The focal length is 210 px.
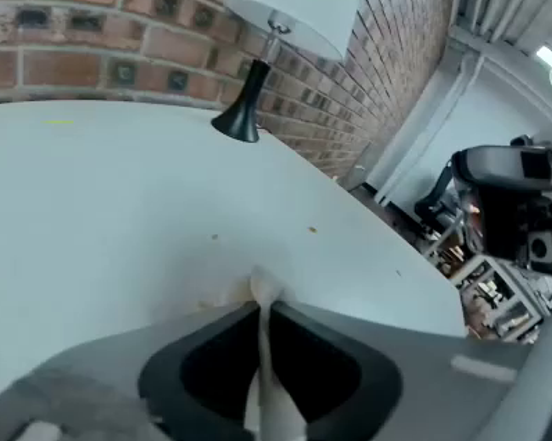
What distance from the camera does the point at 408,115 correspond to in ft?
8.06

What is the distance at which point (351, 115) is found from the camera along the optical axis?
39.79 inches

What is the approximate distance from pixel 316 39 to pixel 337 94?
0.57 meters

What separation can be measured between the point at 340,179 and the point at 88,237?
1.82m

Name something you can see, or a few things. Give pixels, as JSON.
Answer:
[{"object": "white table", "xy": [15, 210]}, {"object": "white tissue", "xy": [260, 284]}]

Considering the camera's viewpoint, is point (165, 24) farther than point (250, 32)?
No

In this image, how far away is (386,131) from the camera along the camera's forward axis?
194.3 centimetres

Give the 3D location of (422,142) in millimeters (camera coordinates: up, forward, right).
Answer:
(1005, 2425, 1995)

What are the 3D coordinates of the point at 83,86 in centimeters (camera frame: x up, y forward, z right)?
(19.1, 19.7, -28.1)

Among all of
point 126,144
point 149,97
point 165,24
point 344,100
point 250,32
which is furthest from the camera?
point 344,100

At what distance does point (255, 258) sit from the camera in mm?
169

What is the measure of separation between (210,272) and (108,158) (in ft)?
0.50

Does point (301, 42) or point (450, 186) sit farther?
point (450, 186)

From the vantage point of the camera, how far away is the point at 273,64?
43.2cm

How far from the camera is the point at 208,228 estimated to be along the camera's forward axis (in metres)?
0.17

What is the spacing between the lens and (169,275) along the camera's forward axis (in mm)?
123

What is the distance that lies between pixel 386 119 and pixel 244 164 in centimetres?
189.8

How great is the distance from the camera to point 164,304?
0.11 m
